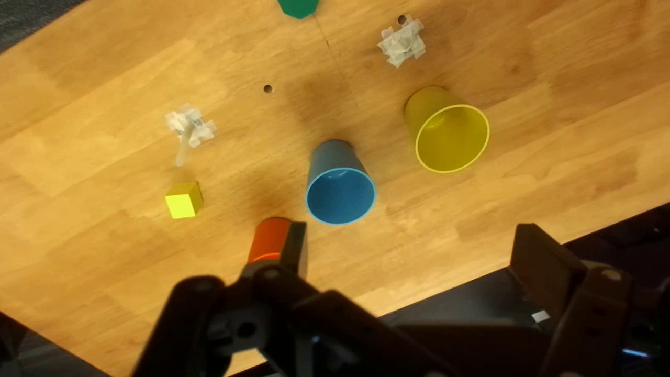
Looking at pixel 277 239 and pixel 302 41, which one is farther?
pixel 277 239

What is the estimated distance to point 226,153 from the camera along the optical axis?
1.522 ft

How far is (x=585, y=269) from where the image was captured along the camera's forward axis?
12.3 centimetres

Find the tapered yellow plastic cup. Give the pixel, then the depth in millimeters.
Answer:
(447, 130), 449 millimeters

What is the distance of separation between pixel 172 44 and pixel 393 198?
32.5cm

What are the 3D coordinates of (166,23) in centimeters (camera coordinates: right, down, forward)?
(-16.7, -16.3, 37.6)

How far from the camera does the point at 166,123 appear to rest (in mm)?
433

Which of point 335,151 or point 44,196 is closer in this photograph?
point 335,151

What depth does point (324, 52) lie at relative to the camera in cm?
40.9

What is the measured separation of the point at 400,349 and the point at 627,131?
588 millimetres

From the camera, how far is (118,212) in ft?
1.620

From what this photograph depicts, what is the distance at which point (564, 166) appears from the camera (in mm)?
535

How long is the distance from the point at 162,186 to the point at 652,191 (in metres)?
0.705

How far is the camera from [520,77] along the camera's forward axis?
17.79 inches

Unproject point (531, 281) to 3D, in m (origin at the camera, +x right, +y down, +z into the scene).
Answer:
(0.074, 0.035, 0.145)

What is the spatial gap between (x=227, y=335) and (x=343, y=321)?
0.141ft

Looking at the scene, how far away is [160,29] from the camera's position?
378 mm
